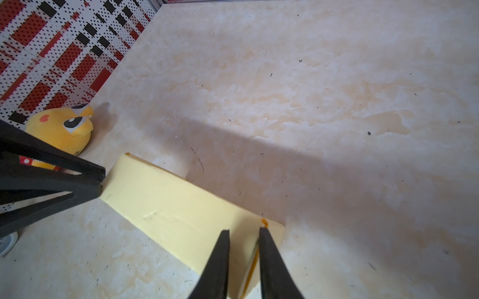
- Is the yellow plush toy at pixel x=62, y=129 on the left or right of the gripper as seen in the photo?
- Left
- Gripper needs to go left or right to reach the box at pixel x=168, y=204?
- Left
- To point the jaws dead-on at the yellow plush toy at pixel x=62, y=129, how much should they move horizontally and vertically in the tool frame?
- Left by 32.5 centimeters, then down by 2.0 centimeters
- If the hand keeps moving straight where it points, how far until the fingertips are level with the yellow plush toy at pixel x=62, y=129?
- 21.7 centimeters
